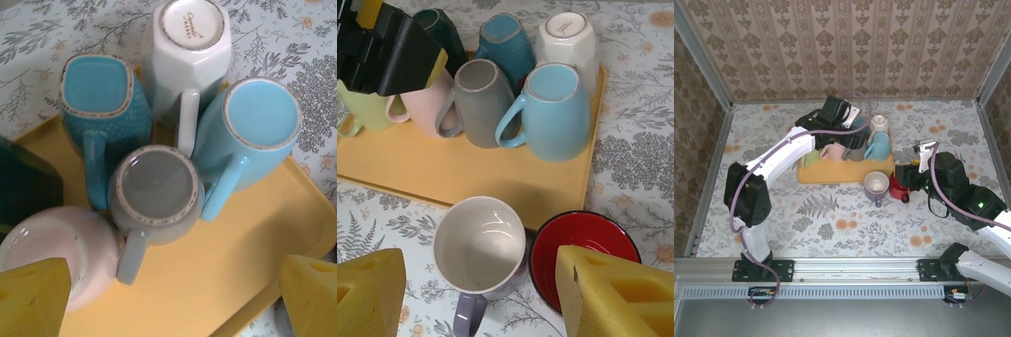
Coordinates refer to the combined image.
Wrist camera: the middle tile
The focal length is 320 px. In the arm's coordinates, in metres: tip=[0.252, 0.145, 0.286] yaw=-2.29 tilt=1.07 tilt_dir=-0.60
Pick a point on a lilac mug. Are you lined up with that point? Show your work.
Lilac mug: pixel (482, 249)
Spot straight below the gripper: (543, 333)
Offset right in the image: about -0.055 m
Offset up in the image: about 0.083 m
Image right, in the arm's axes = (cos(yaw), sin(yaw)) = (cos(-2.29), sin(-2.29)) = (-0.659, -0.752)
Image up, in the arm's axes = (-sin(yaw), cos(yaw)) = (0.752, -0.659)
Move = offset right * image right + offset up * image up = -0.055 * (-0.659, -0.752) + 0.083 * (0.752, -0.659) = (0.099, -0.013) m
New position = tip + move = (0.252, 0.145) + (0.099, -0.013) = (0.351, 0.132) m
Length of the move = sqrt(0.099^2 + (-0.013)^2) = 0.100 m
Lined up (within 0.02 m)? 0.100 >= 0.02, so no
